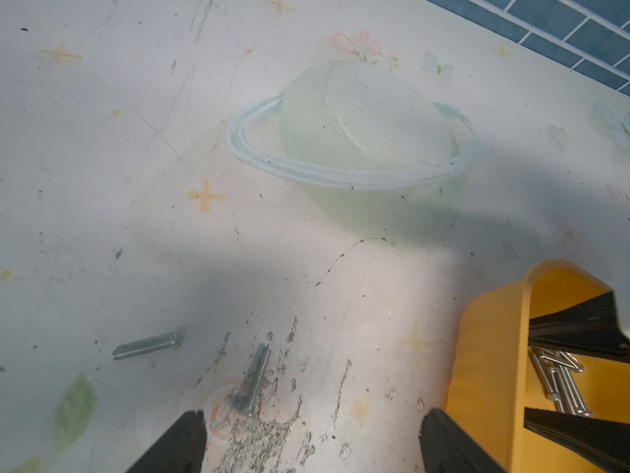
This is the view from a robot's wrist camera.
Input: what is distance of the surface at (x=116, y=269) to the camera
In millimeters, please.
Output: 164
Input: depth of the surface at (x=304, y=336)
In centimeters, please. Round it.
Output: 18
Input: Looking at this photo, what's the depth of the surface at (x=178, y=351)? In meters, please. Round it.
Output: 0.16
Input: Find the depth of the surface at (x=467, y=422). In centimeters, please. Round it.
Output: 17
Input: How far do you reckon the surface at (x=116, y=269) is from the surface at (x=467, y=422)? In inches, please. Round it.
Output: 9
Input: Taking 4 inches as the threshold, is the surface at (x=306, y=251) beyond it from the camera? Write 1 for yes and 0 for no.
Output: 1
